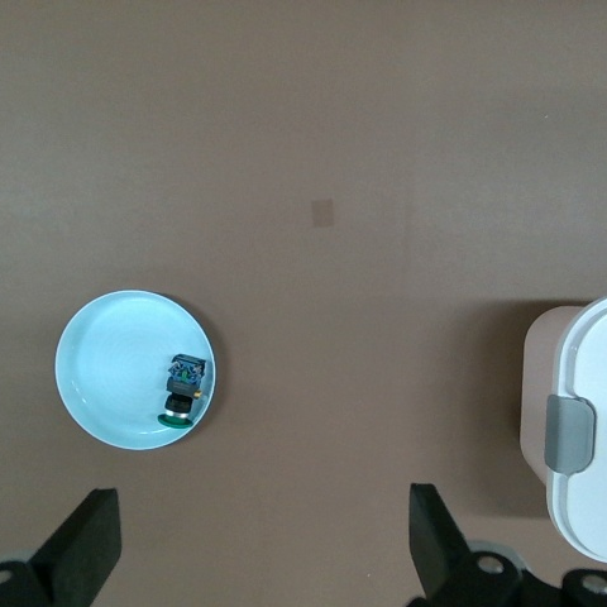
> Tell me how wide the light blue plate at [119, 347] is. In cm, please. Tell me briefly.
About 18.5 cm, judging by the image.
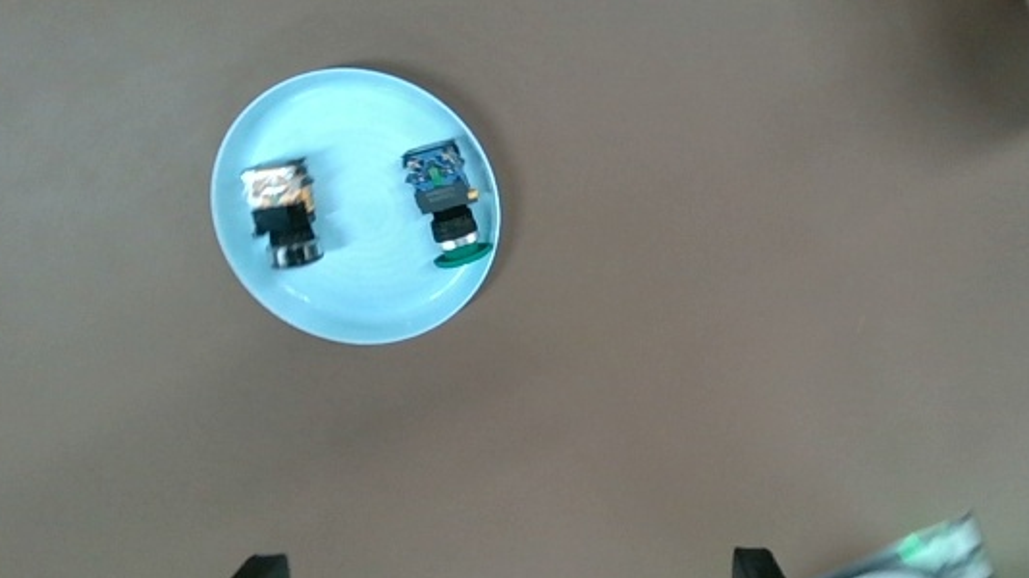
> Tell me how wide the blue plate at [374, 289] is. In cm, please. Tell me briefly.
About 18.5 cm, judging by the image.
